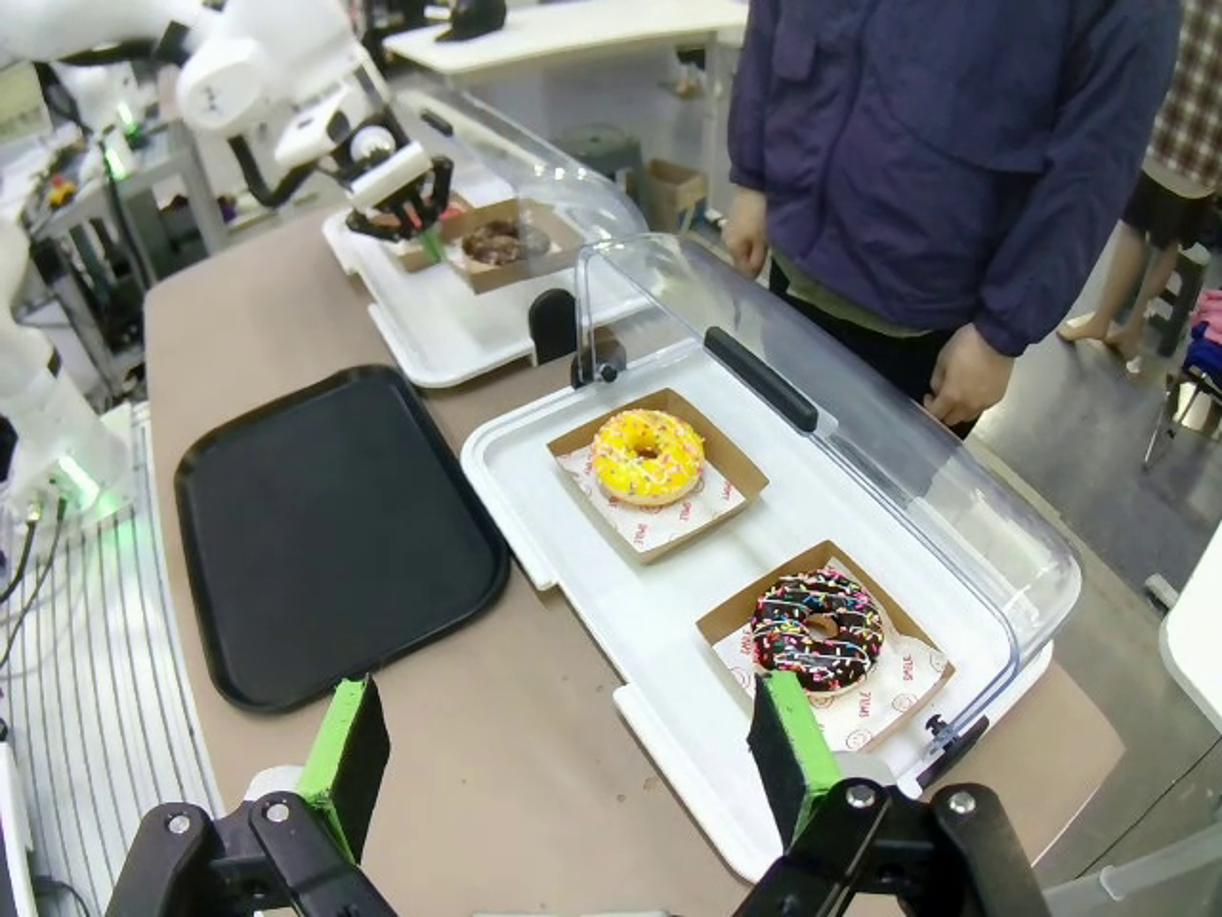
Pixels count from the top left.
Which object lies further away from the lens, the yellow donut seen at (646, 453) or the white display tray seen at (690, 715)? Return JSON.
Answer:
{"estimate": "yellow donut"}
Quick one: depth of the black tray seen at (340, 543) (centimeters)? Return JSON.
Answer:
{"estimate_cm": 58.3}
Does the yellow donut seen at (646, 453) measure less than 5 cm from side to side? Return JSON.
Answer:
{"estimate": false}
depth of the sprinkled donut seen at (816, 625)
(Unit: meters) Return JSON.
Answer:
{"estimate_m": 0.457}
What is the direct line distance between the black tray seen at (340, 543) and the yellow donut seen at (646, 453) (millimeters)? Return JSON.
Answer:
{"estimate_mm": 278}
